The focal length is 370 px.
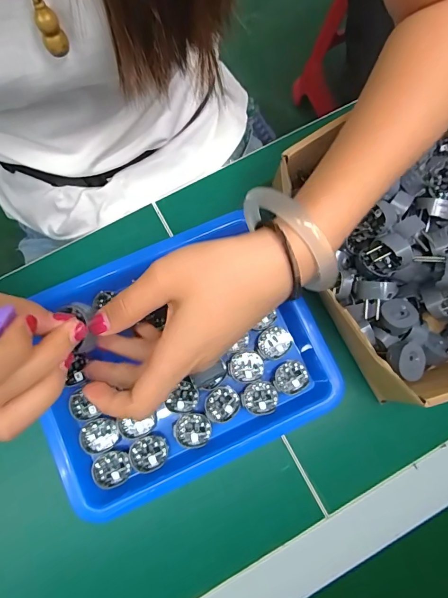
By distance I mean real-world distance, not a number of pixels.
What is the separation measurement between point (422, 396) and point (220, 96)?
0.324 m

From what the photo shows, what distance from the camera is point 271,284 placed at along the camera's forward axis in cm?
19.2

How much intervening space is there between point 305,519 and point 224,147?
342mm

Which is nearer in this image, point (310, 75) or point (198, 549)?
point (198, 549)

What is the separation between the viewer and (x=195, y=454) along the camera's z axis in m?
0.287

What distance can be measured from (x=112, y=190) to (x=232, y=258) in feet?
0.671

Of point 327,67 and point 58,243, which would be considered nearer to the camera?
point 58,243

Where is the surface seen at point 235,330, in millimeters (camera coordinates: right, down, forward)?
(6, 16, 198)

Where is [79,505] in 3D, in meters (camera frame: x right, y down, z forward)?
(-0.101, 0.145, 0.263)

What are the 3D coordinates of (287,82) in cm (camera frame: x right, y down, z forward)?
(18.3, -62.7, 108.2)

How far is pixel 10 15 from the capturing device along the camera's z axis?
168mm

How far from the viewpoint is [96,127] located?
0.281 metres

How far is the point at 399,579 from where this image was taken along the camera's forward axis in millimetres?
832

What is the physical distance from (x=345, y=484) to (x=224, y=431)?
0.108 meters

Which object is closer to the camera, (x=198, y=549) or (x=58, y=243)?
(x=198, y=549)

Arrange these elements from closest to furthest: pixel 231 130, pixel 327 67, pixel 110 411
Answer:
1. pixel 110 411
2. pixel 231 130
3. pixel 327 67

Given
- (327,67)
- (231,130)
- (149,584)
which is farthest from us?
(327,67)

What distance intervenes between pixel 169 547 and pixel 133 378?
0.152 metres

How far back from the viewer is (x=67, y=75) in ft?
0.655

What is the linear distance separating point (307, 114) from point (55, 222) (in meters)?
0.932

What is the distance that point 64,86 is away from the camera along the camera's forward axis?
0.686 ft

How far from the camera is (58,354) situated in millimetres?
186

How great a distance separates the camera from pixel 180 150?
13.64 inches
